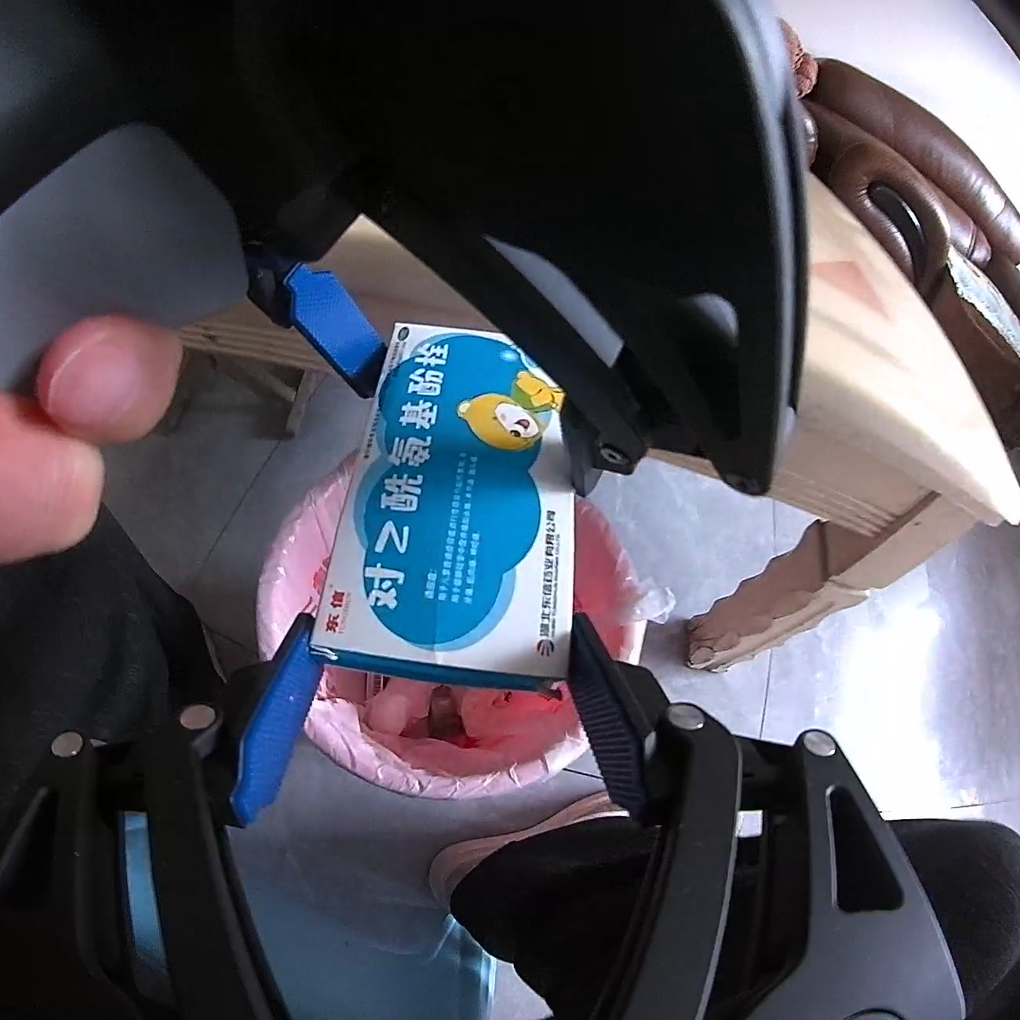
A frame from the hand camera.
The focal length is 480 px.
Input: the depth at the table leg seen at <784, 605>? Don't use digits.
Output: three hundred seventy millimetres
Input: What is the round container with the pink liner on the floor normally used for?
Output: Holding trash
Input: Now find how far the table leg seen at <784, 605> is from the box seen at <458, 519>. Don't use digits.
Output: four hundred fourteen millimetres
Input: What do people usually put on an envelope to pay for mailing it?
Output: A postage stamp
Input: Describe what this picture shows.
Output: Black grippers with blue-tipped jaws hold a blue and white box with Chinese writing and a yellow cartoon character above a pink-lined bin on a grey tiled floor, next to a wooden table.
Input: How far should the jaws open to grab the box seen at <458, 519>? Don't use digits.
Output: fifty-nine millimetres
